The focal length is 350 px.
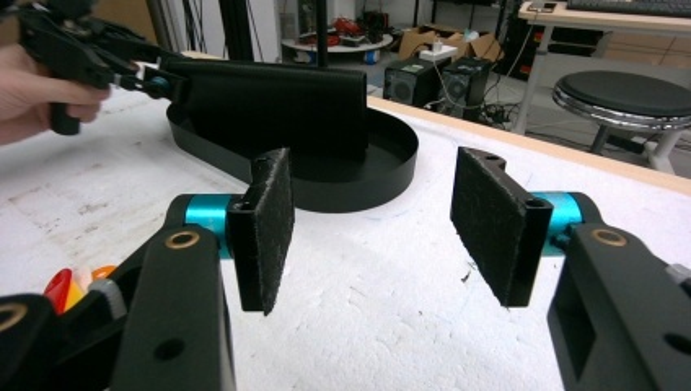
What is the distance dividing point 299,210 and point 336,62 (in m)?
2.834

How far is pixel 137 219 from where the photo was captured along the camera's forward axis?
0.283 metres

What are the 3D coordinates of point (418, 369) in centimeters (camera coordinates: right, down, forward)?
(3.9, 9.1, 18.5)

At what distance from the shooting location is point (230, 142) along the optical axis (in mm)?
382

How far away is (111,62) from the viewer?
0.292 metres

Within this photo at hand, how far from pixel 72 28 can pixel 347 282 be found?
316 millimetres

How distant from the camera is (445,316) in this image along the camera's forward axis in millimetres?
210

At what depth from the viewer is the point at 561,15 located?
1.096 m

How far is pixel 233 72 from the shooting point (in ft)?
1.080

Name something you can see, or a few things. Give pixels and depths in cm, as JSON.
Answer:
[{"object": "tray", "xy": [367, 181], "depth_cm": 27.6}, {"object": "wallet", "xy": [269, 109], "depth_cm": 34.4}]

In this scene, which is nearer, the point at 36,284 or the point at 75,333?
the point at 75,333

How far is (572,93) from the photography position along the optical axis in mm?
878

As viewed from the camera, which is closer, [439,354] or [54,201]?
[439,354]

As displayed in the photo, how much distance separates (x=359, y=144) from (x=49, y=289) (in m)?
0.259

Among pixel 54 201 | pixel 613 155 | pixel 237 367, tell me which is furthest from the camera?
pixel 613 155

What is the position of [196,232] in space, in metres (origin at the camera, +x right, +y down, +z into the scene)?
(-0.032, 0.008, 0.076)

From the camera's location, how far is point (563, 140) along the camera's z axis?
1748mm

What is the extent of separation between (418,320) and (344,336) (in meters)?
0.045
